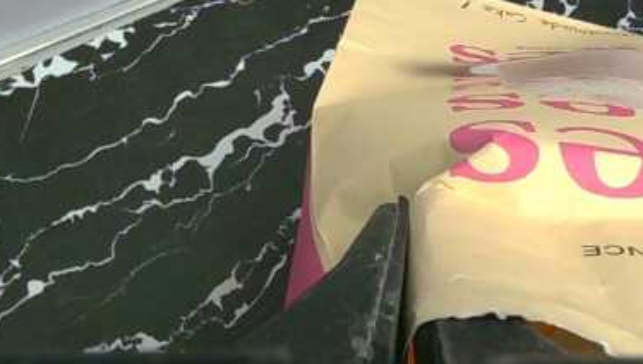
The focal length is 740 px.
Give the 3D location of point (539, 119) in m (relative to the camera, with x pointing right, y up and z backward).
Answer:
(0.046, 0.013, -0.152)

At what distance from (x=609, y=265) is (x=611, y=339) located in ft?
0.066

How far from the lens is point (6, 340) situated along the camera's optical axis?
32.6 cm

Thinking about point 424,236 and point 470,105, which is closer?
point 424,236

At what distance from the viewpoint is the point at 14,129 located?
14.91 inches

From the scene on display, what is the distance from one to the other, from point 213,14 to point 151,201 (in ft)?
0.407

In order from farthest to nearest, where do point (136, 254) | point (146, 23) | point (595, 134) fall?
point (146, 23) > point (136, 254) > point (595, 134)

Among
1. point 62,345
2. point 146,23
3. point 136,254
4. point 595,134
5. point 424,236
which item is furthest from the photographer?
point 146,23

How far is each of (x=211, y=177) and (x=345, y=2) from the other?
143 mm

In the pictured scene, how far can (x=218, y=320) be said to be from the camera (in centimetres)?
33.8

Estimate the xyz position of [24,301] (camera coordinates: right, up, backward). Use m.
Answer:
(-0.124, -0.050, -0.336)

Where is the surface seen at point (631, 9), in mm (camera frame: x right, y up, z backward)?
(209, 116, -472)

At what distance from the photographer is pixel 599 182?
0.135m

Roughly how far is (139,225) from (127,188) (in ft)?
0.070

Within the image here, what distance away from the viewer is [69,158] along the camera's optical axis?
373 millimetres

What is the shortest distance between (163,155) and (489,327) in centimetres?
30.7

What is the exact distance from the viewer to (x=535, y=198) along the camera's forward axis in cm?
13.3

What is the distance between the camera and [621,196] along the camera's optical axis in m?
0.133

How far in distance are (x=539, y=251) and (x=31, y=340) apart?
26.2 centimetres

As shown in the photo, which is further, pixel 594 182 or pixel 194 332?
pixel 194 332

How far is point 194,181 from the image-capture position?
1.222ft

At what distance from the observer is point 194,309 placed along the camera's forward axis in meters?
0.340
